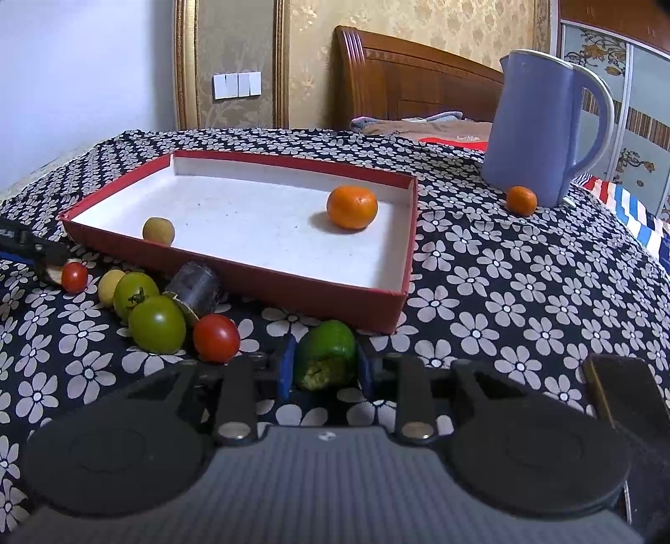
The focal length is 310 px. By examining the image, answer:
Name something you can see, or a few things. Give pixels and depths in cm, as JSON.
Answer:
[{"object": "orange mandarin", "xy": [352, 207], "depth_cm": 26.1}, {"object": "blue jug", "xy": [540, 126], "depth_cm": 33.6}, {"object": "green fruit", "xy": [327, 356], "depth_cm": 12.5}, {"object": "red tray", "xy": [293, 289], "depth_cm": 17.9}, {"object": "small orange", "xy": [521, 200], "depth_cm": 33.2}, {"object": "small tan fruit", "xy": [158, 230], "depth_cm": 22.9}]

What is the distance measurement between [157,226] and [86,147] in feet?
2.562

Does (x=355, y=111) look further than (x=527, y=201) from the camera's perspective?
Yes

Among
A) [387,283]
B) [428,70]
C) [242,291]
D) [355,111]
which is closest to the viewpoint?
[242,291]

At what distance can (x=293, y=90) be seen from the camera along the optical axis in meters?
1.097

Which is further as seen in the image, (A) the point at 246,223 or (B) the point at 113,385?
(A) the point at 246,223

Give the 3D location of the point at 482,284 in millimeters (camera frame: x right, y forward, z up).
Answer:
(124, 225, -15)

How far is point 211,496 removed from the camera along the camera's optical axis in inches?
1.49

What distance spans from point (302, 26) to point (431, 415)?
1.329m

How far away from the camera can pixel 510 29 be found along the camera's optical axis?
1.490 meters

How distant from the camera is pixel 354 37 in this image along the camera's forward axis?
3.402ft

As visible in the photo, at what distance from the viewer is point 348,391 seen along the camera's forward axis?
5.18 inches

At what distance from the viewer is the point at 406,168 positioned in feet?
1.460

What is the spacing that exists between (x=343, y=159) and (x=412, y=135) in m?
0.683

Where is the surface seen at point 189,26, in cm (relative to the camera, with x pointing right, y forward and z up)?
(-44.3, 72.3, 78.1)

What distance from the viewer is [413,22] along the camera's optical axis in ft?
3.844

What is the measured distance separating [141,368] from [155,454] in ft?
0.393

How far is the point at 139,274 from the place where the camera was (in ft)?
0.592
